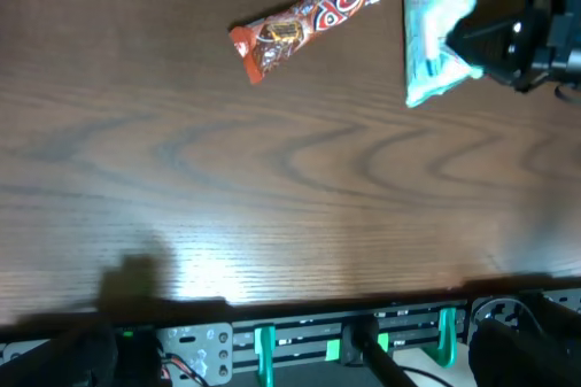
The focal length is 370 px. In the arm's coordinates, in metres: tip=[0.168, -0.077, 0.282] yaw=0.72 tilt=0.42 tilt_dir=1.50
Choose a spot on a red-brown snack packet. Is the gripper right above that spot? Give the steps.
Red-brown snack packet: pixel (270, 39)
Going straight down, the gripper lands at: (200, 194)
Gap right in the image ≈ 0.065 m
Gap up in the image ≈ 0.147 m
Image right, in the arm's axes = (cos(yaw), sin(yaw)) = (cos(0.72), sin(0.72)) = (0.752, 0.659)
Image up, in the arm's axes = (-sin(yaw), cos(yaw)) = (-0.659, 0.752)
Move = gap right · image right + gap up · image up = 0.065 · (0.752, 0.659) + 0.147 · (-0.659, 0.752) = (-0.048, 0.153) m
Target = tip + move = (0.168, -0.077) + (-0.048, 0.153) = (0.120, 0.076) m
Length of the move = √((-0.048)² + 0.153²) = 0.160 m
Lined up (within 0.02 m)? 0.160 ≥ 0.02, so no
